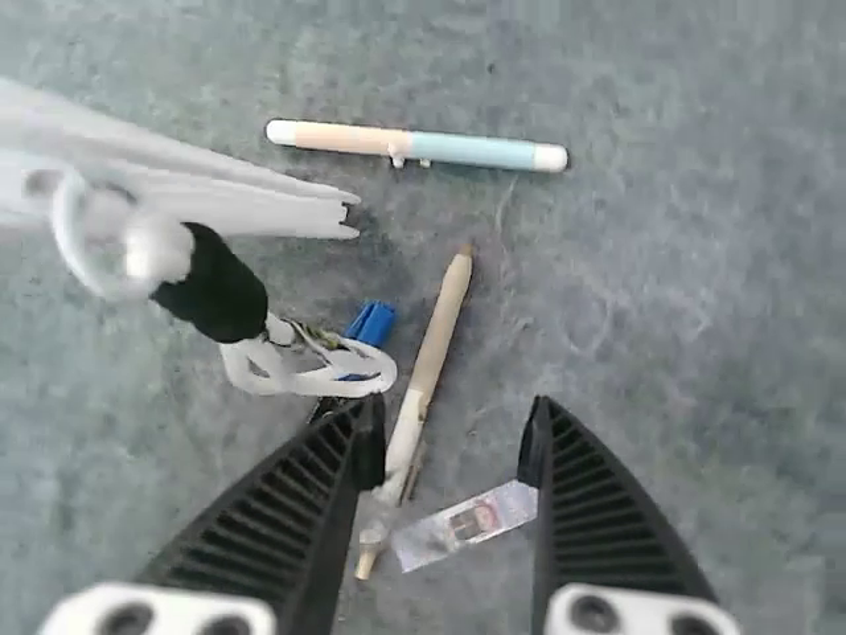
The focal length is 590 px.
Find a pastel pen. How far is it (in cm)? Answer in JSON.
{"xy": [417, 147], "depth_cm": 27.8}
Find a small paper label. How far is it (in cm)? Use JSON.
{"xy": [456, 523], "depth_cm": 24.0}
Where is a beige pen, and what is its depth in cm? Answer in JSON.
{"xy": [432, 347], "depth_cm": 25.3}
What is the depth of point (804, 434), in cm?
22.9
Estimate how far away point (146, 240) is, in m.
0.15
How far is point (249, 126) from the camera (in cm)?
31.0
